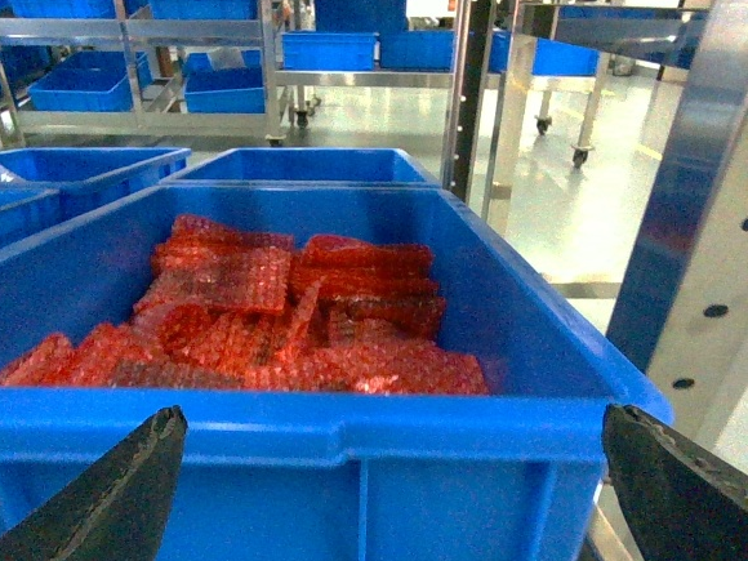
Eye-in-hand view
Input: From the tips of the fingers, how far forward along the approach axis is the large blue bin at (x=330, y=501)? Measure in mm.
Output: 54
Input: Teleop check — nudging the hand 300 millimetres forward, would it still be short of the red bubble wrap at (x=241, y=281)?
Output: yes
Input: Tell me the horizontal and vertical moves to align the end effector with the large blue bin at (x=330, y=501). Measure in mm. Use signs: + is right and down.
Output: (-15, 86)
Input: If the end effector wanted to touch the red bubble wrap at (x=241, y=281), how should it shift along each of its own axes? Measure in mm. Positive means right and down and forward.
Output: (-111, 150, 360)
